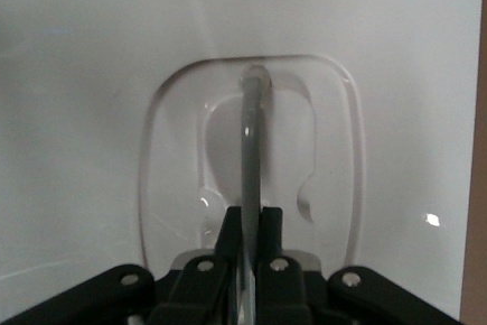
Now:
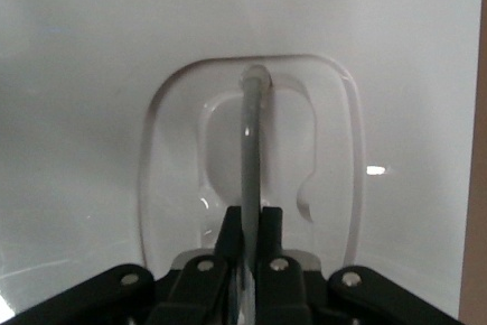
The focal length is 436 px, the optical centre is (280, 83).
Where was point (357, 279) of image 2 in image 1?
on the gripper
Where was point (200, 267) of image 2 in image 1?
on the gripper
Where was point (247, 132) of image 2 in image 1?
moved
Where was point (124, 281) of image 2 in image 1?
on the gripper
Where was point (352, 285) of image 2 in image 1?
on the gripper
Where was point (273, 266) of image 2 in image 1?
on the gripper
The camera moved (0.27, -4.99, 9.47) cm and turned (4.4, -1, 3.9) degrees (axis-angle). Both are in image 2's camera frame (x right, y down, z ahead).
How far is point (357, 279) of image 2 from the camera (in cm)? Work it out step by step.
Same point in image 1: it moves with the camera, so can't triangulate
Depth by eye: about 10.9 cm
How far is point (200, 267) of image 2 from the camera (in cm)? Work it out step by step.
Same point in image 1: it moves with the camera, so can't triangulate
Depth by eye: about 11.8 cm
